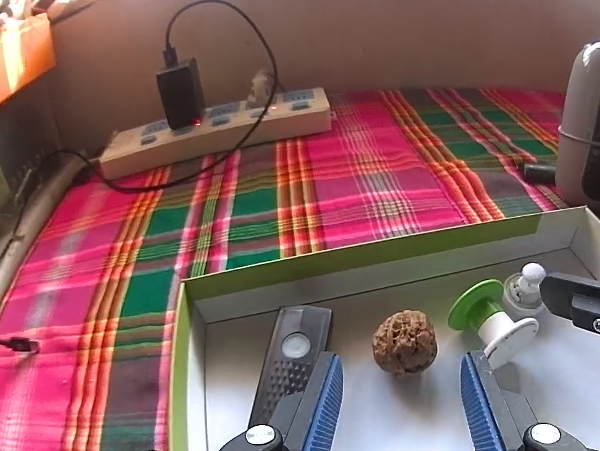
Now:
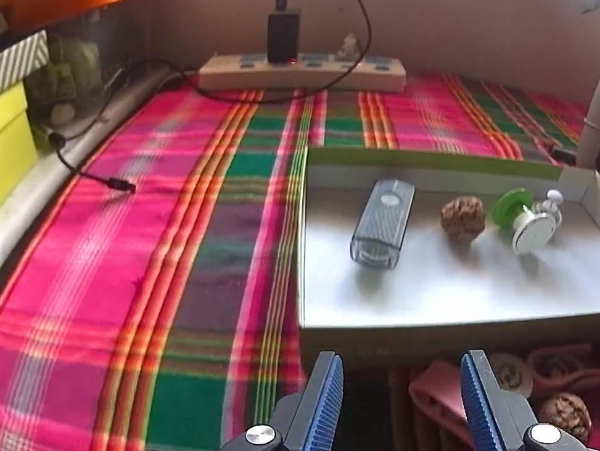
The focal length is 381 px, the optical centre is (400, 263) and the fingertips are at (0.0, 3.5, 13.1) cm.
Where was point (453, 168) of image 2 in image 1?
[387, 259]
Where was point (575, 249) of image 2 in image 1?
[567, 337]
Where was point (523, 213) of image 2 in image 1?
[492, 316]
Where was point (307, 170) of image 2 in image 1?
[193, 312]
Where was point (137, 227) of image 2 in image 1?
[45, 402]
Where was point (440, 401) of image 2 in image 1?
out of view
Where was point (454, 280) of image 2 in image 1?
[402, 441]
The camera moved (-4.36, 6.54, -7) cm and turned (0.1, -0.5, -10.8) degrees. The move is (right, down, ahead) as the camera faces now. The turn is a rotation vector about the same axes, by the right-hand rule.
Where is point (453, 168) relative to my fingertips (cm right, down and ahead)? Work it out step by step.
Match in image 1: (387, 259)
Lens distortion: small
Without the rotation = (387, 259) rotated by (-0.1, 0.5, 10.8) degrees = (391, 258)
Parallax in y = 258 - 168 = 90 px
Pixels from centre = 258 - 263 = -5 px
Depth = (focal length * move down - pixels from centre * move ahead) / parallax = (381 * 6.54 - (-5) * (-7)) / 90 = (2491.74 - 35) / 90 = 2456.74 / 90 = 27.3 cm
Right of the camera ~ 3.9 cm
Down from the camera ~ -7.0 cm
Offset = (right, down, depth) - fingertips = (3.9, -7.0, 27.3) - (0.0, 3.5, 13.1) = (3.9, -10.5, 14.2) cm
Between the fingers? no
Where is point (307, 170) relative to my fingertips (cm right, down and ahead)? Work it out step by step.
Match in image 1: (193, 312)
Lens distortion: too large to triangulate
Depth by eye ~ 24.8 cm
Right of the camera ~ -6.3 cm
Down from the camera ~ -6.3 cm
Offset = (right, down, depth) - fingertips = (-6.3, -6.3, 24.8) - (0.0, 3.5, 13.1) = (-6.3, -9.8, 11.7) cm
Between the fingers? no
